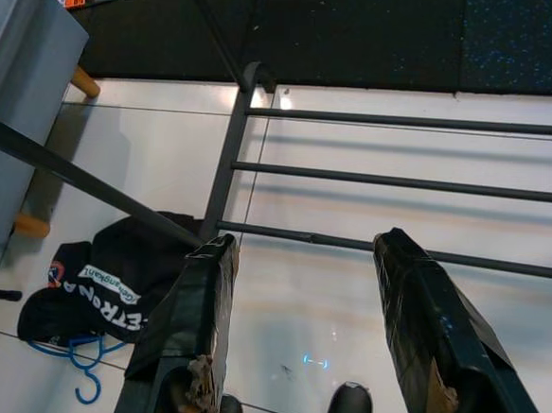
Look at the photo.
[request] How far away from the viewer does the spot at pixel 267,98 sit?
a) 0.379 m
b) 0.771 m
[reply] b
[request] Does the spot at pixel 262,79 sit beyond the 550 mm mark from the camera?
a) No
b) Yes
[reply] b
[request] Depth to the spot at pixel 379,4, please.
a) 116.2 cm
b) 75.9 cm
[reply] b
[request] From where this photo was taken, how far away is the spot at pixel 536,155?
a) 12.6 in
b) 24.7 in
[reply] b
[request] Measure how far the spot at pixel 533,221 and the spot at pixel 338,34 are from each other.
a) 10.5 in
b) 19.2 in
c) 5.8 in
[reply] b
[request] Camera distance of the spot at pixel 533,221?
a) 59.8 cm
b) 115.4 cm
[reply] a
